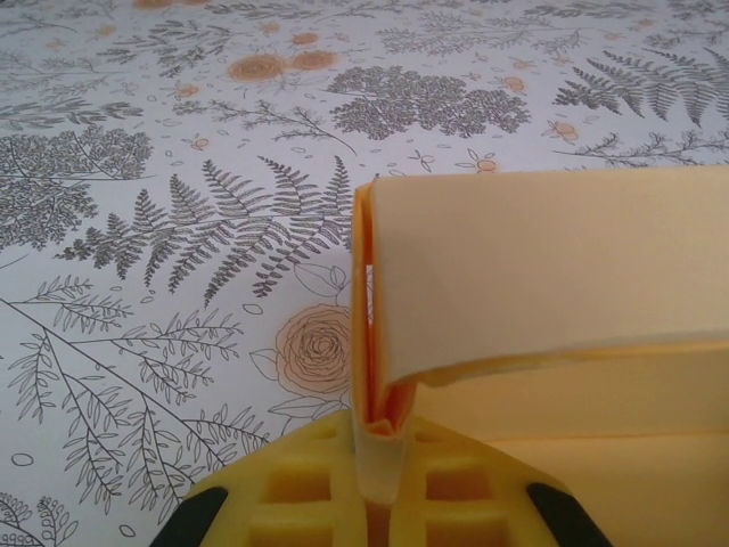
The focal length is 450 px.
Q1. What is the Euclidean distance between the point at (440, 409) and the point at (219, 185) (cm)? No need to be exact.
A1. 17cm

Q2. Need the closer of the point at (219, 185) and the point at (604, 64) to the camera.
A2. the point at (219, 185)

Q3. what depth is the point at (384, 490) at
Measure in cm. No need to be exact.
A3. 6cm

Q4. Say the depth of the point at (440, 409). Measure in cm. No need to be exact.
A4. 13cm

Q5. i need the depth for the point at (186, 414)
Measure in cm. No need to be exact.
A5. 15cm

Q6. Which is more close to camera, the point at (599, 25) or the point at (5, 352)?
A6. the point at (5, 352)

